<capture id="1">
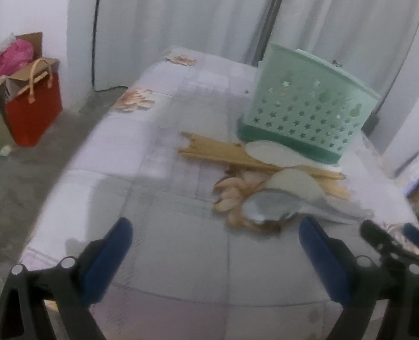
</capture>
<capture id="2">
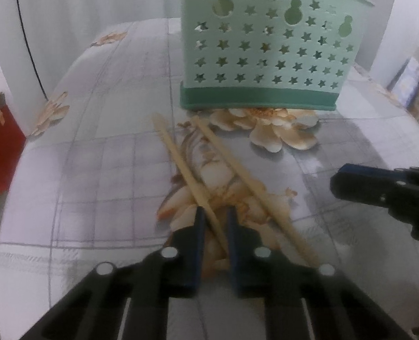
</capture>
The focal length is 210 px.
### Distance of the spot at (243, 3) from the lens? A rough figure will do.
12 centimetres

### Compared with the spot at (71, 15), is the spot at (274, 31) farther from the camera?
Nope

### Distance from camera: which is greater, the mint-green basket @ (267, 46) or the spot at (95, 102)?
The spot at (95, 102)

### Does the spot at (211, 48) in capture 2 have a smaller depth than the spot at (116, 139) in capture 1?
Yep

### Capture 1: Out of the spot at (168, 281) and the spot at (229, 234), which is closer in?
The spot at (168, 281)

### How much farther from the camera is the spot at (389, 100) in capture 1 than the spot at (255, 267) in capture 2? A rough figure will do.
98 centimetres

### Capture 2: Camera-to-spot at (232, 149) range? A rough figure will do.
17 centimetres

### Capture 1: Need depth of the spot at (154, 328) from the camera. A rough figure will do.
11 centimetres

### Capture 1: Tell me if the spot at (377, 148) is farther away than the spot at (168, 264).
Yep

